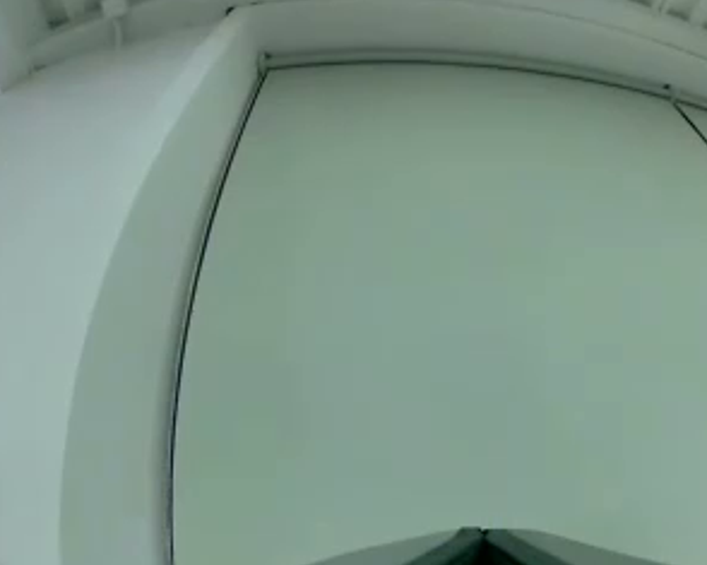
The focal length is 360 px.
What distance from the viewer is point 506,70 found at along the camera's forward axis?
4.220 feet

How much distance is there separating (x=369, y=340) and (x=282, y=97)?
954 millimetres

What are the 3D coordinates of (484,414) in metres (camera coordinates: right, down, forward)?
(0.213, 0.221, 0.551)

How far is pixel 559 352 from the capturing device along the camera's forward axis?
1.957 feet

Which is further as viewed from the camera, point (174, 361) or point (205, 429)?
point (174, 361)

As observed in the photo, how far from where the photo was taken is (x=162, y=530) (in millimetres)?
520

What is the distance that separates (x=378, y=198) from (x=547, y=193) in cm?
42.8

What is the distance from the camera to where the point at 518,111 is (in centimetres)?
109.5

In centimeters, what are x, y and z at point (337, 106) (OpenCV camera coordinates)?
(-6.7, -54.8, 115.4)

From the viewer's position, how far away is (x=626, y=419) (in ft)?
1.630

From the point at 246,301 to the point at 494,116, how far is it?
2.985 ft

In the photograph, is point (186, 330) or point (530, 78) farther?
point (530, 78)

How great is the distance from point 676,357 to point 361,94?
1185mm

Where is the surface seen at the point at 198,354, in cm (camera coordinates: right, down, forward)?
(-29.8, 12.7, 69.9)

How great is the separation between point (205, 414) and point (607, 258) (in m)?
0.900

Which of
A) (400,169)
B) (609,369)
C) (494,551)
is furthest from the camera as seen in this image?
(400,169)

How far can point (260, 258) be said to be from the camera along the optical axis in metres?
0.815

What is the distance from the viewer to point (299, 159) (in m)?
1.004

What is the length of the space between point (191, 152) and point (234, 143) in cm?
24.0

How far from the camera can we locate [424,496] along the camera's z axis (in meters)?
0.491

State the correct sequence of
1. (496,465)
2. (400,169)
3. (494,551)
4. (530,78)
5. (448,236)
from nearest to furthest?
(494,551) → (496,465) → (448,236) → (400,169) → (530,78)

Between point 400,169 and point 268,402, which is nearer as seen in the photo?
point 268,402

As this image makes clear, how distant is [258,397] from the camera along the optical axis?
2.070 feet
